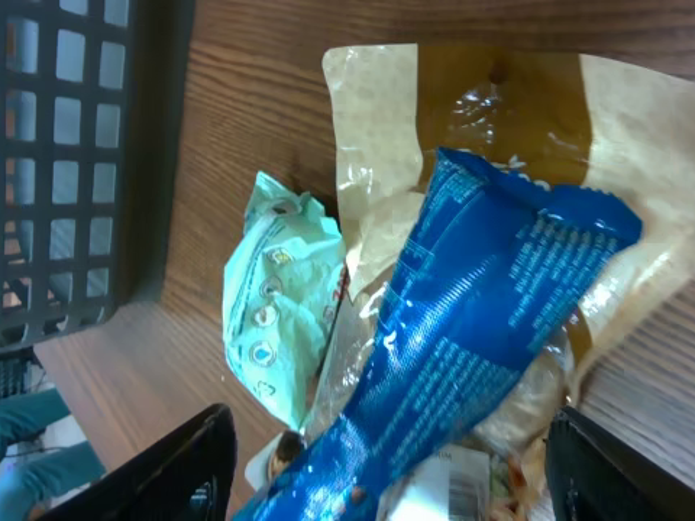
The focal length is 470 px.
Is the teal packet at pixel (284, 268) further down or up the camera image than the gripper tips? up
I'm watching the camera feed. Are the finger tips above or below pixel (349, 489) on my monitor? above
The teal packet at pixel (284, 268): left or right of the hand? left
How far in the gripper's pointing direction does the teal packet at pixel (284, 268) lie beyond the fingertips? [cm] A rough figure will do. 13
